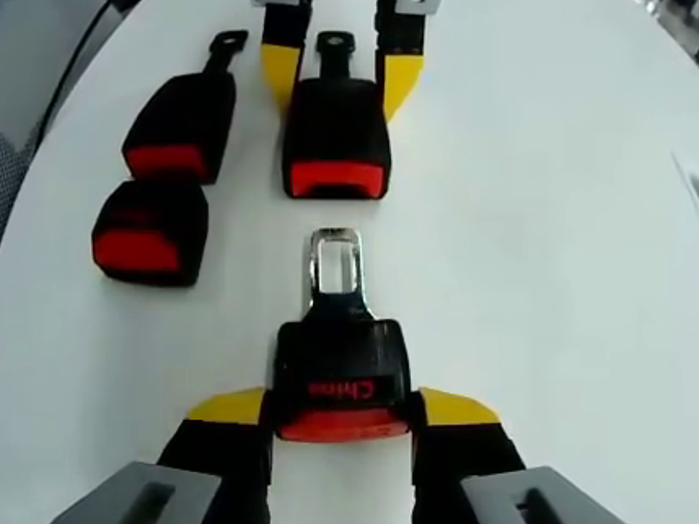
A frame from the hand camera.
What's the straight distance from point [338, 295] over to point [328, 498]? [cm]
9.1 centimetres.
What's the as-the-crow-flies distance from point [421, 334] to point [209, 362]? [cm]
9.6 centimetres.
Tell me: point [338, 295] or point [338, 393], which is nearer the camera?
Point [338, 393].
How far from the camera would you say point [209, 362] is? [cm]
14.0 centimetres.
